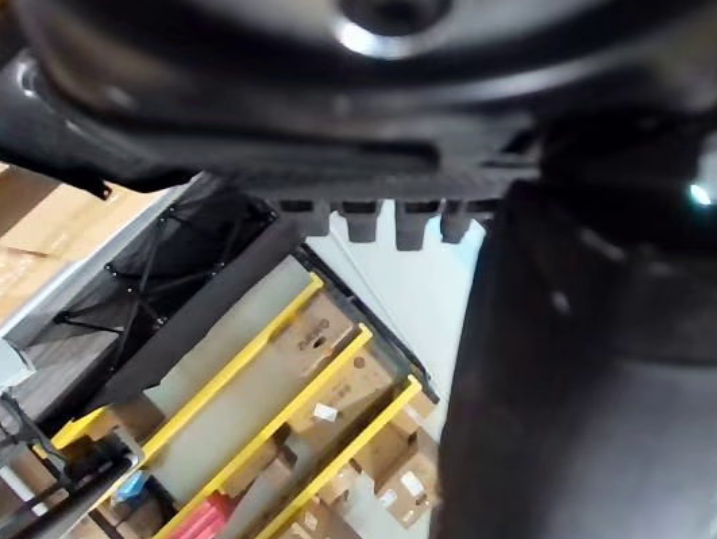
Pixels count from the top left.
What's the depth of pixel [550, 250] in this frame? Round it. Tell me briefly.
Roughly 5 cm from the viewpoint.
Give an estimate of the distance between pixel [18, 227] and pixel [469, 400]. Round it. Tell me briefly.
Just about 58 cm.
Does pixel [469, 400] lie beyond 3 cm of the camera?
Yes.
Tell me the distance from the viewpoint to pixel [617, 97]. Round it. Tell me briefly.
Depth: 5 cm.
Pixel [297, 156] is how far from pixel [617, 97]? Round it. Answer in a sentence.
My estimate is 4 cm.
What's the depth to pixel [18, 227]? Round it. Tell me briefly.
48 cm.
